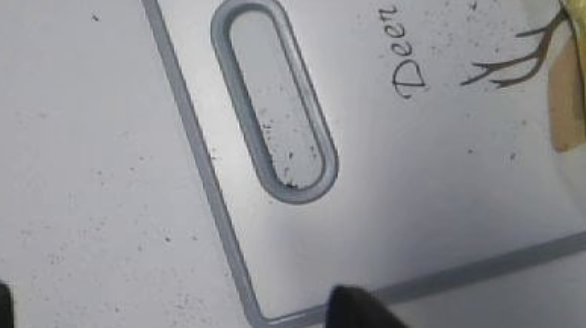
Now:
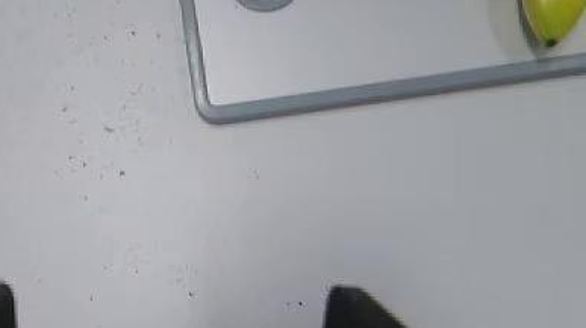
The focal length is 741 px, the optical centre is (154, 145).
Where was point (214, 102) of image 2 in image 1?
[266, 314]
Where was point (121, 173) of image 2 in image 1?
out of view
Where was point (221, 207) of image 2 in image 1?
out of view
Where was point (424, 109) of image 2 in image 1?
[501, 287]
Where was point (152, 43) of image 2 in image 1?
[188, 249]
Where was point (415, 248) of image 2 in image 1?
out of view
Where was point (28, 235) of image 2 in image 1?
out of view
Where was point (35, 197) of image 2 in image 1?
out of view
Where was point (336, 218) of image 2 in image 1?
out of view
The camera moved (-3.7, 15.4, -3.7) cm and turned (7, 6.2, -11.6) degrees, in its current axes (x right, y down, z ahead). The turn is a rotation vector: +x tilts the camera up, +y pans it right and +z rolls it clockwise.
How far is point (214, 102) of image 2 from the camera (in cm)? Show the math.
In image 1: (266, 314)
Lens distortion: small
Without the rotation = (266, 314) rotated by (-7, -6.2, 11.6) degrees = (142, 422)
Shift in y = 422 - 102 = 320 px
Pixels from centre = 422 - 145 = 277 px
Depth = (focal length * move down - pixels from centre * move ahead) / shift = (741 * 15.4 - 277 * (-3.7)) / 320 = (11411.4 - (-1024.9)) / 320 = 12436.3 / 320 = 38.9 cm
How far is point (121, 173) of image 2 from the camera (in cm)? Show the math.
In image 1: out of view, so can't triangulate
Depth by eye ≈ 39.4 cm
